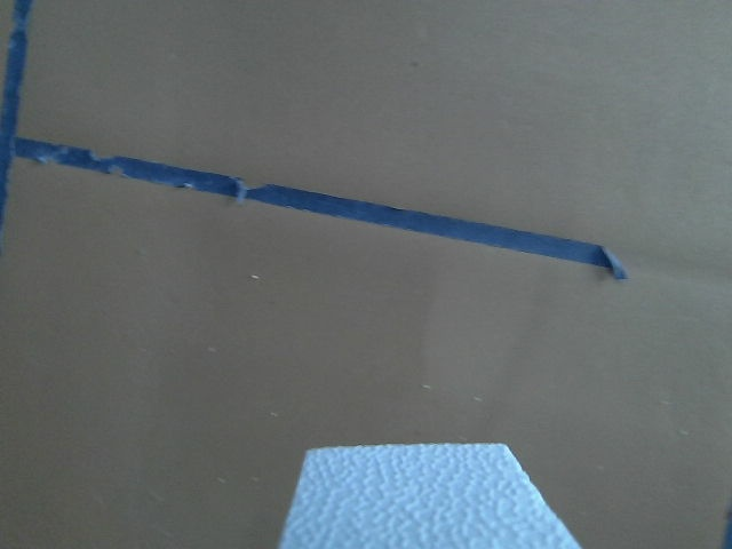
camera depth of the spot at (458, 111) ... 0.257m
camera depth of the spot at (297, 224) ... 0.265m
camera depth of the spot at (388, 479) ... 0.086m
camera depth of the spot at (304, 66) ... 0.261m
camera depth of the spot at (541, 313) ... 0.259m
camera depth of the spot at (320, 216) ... 0.264m
